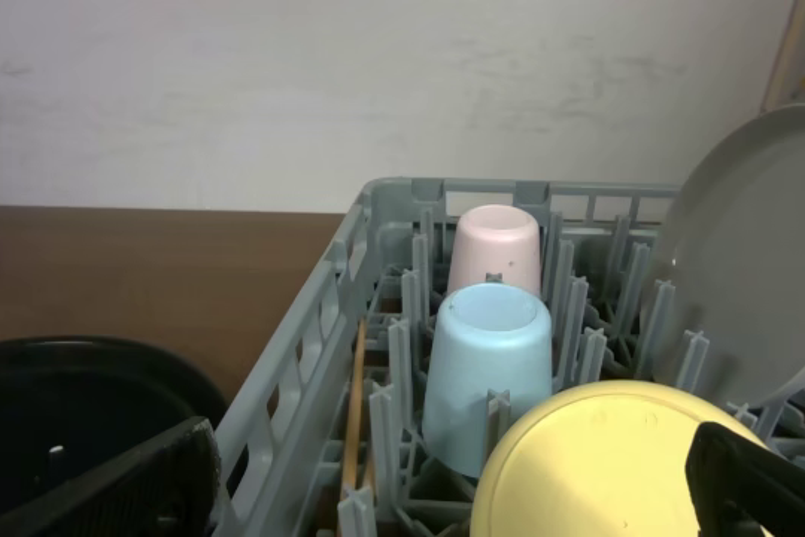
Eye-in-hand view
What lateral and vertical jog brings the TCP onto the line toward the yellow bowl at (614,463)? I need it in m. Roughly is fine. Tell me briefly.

Approximately 0.06 m right and 0.07 m down.

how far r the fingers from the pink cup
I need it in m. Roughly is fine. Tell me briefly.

0.24 m in a straight line.

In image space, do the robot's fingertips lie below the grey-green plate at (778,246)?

Yes.

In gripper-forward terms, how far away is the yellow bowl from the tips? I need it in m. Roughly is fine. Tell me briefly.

Estimated 0.06 m.

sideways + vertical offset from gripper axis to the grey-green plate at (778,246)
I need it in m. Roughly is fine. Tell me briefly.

Move the gripper 0.19 m right and 0.03 m down.

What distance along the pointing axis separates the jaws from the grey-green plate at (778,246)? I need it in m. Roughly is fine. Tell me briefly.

Approximately 0.19 m.

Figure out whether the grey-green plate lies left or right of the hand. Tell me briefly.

I'd say right.

